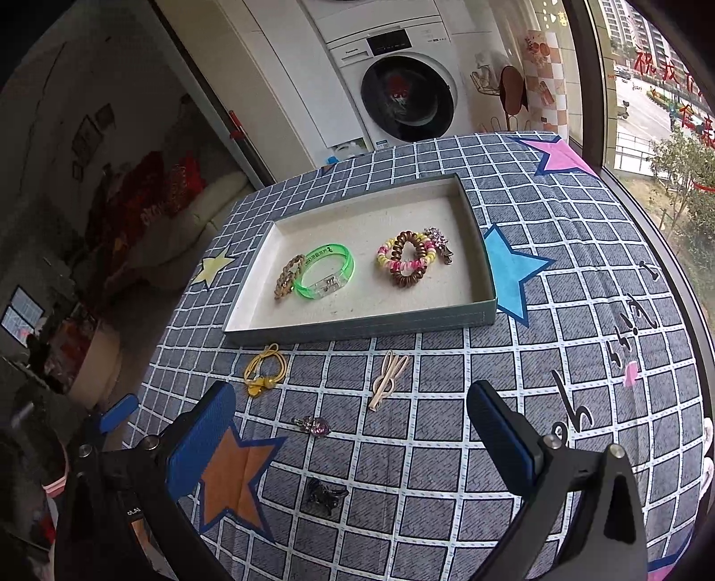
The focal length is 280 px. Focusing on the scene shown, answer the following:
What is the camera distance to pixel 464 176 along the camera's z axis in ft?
1.175

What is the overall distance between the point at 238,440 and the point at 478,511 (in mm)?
231

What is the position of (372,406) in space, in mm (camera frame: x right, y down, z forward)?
(18, 81, 210)

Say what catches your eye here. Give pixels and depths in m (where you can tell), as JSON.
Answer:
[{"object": "braided band", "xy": [288, 277]}, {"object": "small rhinestone clip", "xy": [312, 424], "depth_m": 0.222}, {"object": "green bangle", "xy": [325, 270]}, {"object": "beige clip", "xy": [387, 378], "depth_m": 0.225}, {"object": "sparkly clip", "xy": [440, 243], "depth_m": 0.276}, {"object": "yellow hair tie", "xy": [264, 371]}]

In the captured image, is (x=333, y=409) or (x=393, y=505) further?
(x=333, y=409)

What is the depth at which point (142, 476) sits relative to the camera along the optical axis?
4.7 cm

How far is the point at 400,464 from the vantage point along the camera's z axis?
181 mm

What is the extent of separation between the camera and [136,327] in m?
1.729

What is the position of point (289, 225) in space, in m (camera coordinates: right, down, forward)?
(-0.096, -0.126, 0.418)

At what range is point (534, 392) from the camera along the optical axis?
16.9 cm

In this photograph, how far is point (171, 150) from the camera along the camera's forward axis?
148.0 centimetres

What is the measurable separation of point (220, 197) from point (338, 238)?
1098 mm

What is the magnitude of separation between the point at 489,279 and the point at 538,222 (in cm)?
13.6

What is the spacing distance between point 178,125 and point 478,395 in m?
2.332

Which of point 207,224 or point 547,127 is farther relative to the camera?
point 207,224

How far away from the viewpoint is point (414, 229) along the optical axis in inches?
12.63

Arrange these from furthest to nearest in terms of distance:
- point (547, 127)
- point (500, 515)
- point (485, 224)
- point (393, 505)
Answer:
point (547, 127), point (485, 224), point (393, 505), point (500, 515)

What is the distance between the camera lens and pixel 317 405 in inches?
9.40
